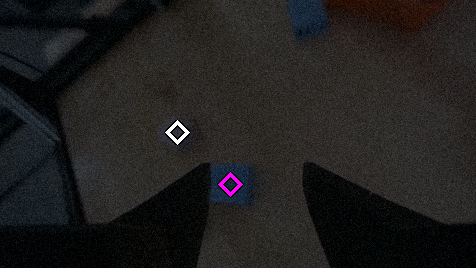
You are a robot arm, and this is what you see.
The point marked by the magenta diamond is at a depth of 0.28m.
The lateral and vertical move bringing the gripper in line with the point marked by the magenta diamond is 0.02m left and 0.10m down.
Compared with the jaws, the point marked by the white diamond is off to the left.
